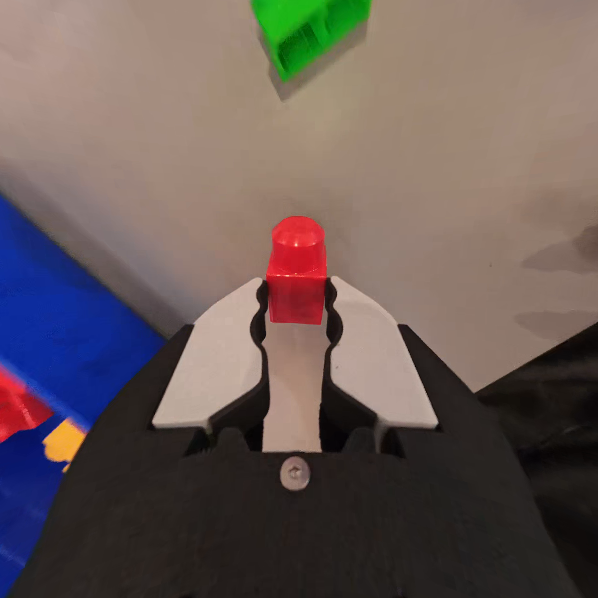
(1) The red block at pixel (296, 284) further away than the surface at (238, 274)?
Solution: no
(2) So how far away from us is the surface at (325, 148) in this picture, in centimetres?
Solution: ~17.8 cm
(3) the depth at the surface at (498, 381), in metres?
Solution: ~0.303 m
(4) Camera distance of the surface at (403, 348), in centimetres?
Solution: ~8.3 cm
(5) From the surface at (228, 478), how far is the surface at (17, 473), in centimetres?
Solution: ~33.9 cm
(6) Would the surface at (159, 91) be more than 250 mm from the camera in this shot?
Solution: no
